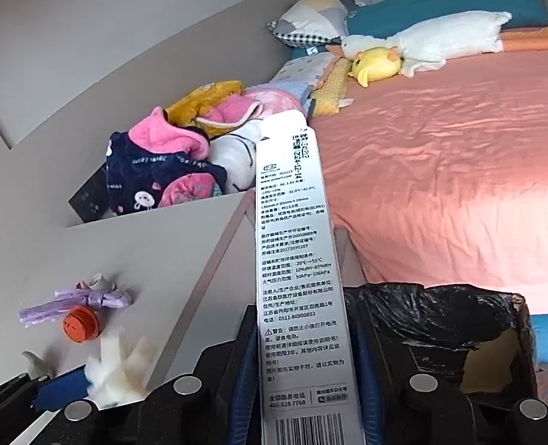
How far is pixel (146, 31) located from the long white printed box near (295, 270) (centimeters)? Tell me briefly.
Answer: Somewhere around 113.1 cm.
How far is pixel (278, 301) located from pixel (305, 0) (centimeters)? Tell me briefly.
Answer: Somewhere around 211.8 cm.
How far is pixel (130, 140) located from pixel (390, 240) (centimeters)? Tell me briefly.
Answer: Somewhere around 62.8 cm.
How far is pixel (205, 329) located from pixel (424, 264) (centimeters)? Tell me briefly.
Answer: Somewhere around 61.2 cm.
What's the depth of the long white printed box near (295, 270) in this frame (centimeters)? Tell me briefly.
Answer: Maybe 11.6 cm.
